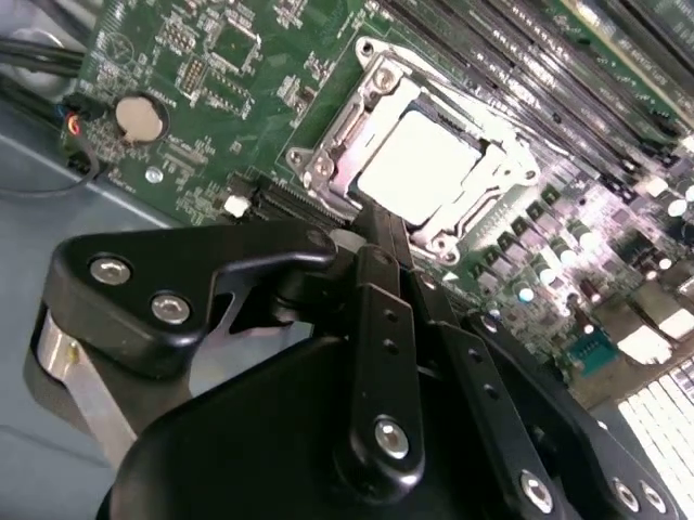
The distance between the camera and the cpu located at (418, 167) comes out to 0.19 metres.
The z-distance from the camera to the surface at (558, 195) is 0.20 metres.
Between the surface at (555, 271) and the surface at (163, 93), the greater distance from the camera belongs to the surface at (555, 271).
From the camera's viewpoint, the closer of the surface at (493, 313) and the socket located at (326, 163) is the socket located at (326, 163).
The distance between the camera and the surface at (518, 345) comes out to 0.11 metres.
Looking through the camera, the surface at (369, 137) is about 0.19 metres away.
